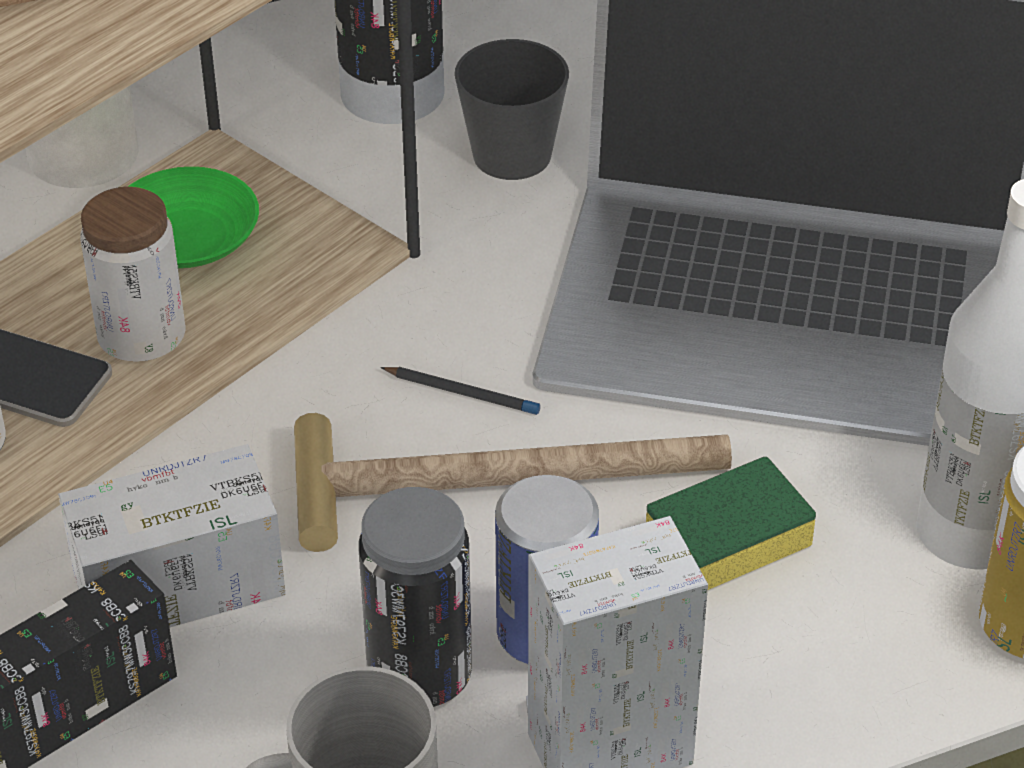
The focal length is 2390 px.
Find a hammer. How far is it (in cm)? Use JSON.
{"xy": [473, 470], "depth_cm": 167.7}
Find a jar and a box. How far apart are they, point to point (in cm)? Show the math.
Jar: pixel (417, 590), depth ~ 146.5 cm
Box: pixel (183, 533), depth ~ 155.3 cm
Gap across the image ~ 15.8 cm
Depth gap = 155.3 - 146.5 = 8.8 cm
Straight-line distance = sqrt(gap across the image**2 + depth gap**2) = sqrt(15.8**2 + 8.8**2) = 18.1 cm
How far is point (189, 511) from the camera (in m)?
1.567
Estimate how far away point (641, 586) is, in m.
1.398
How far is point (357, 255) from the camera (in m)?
1.864
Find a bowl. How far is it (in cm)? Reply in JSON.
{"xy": [204, 211], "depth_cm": 189.6}
